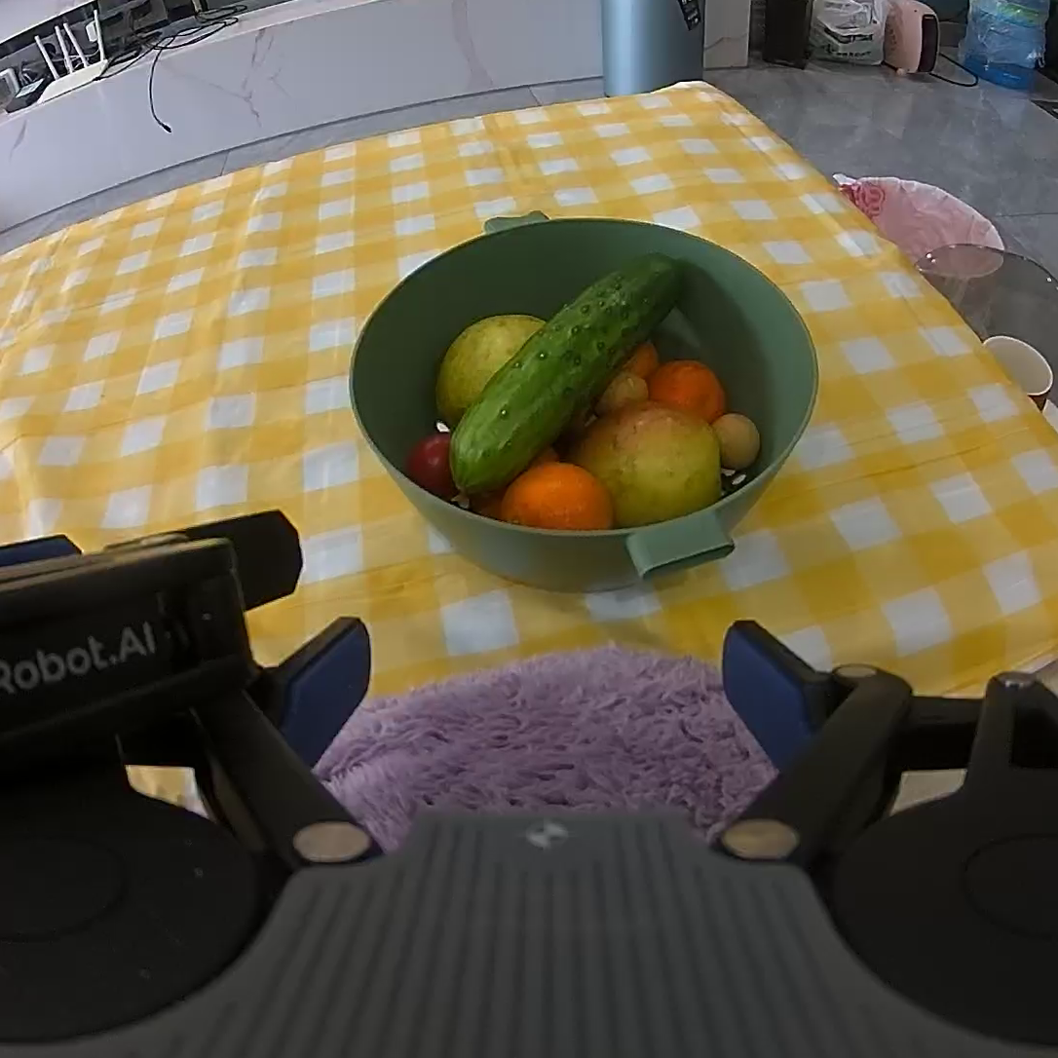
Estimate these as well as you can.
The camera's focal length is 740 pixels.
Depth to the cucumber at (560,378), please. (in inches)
11.2 in
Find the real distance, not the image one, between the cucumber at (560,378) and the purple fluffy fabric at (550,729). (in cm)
14.4 cm
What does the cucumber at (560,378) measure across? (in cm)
3.7 cm
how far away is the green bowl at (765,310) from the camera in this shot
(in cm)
34.6 cm
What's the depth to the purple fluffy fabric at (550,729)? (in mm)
184 mm
